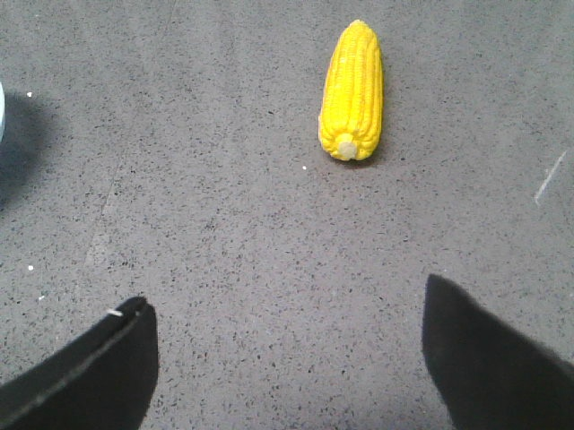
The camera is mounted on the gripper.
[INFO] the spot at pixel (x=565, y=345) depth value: 275mm
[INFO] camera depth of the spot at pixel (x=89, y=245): 321mm
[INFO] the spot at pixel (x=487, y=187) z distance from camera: 352mm
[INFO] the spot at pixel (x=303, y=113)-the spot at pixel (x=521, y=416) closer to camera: the spot at pixel (x=521, y=416)
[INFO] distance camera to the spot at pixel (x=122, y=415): 94mm
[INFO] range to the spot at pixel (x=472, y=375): 92mm
